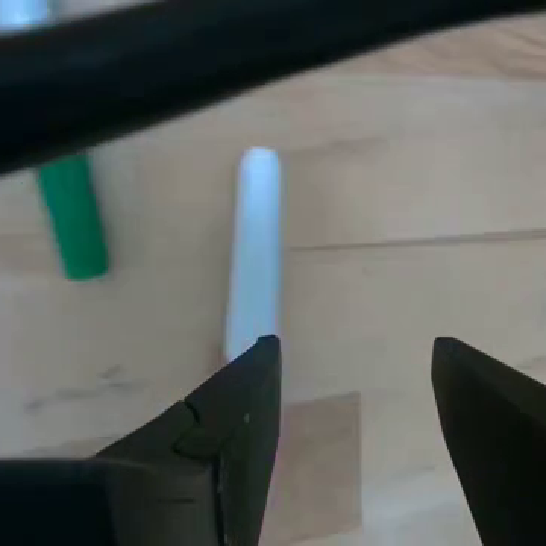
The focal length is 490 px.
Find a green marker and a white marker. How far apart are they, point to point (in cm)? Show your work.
Green marker: at (72, 213), depth ≈ 10.4 cm
White marker: at (254, 241), depth ≈ 12.3 cm
Offset in the image plane ≈ 3.7 cm
Depth offset = 12.3 − 10.4 = 1.9 cm
Distance = √(offset in the image plane² + depth offset²) = √(3.7² + 1.9²) = 4.2 cm
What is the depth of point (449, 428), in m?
0.10
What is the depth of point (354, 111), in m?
0.13
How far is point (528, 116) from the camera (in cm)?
14.3
